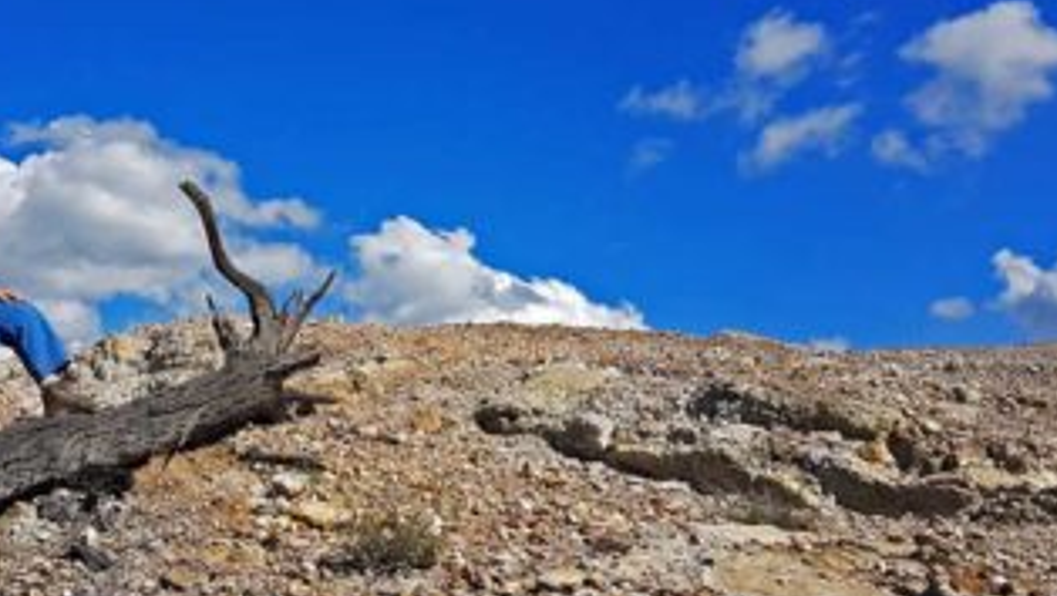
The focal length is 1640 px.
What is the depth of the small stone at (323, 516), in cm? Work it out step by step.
Endpoints: (287, 508), (350, 520)
Physical size ≈ 30.2 cm
Apparent size = √((350 - 287)² + (520 - 508)²) = 64 px
Distance = focal length · physical size / apparent size = 1640 · 30.2 / 64 = 773.9 cm
